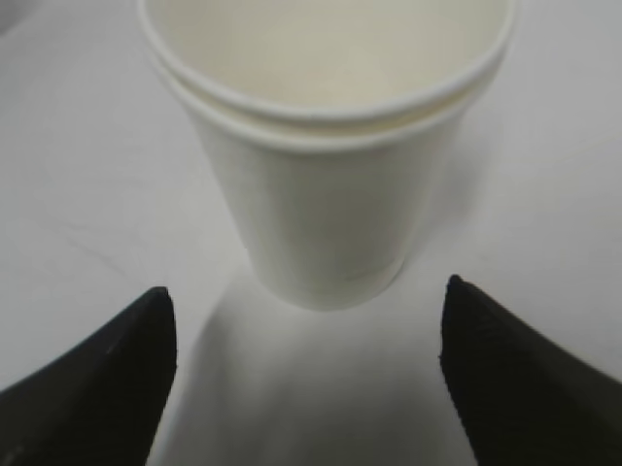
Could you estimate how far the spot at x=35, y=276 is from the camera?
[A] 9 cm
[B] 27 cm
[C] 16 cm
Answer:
C
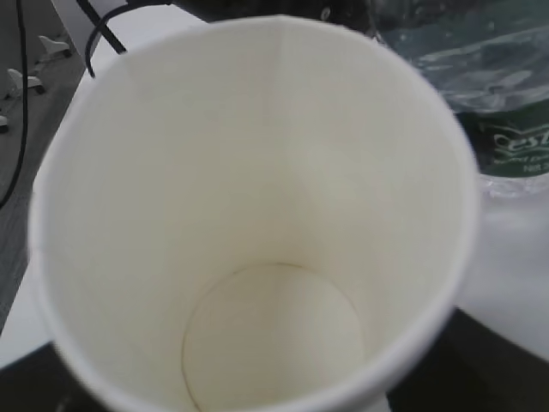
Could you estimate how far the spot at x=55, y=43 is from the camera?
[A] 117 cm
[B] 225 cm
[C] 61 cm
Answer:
B
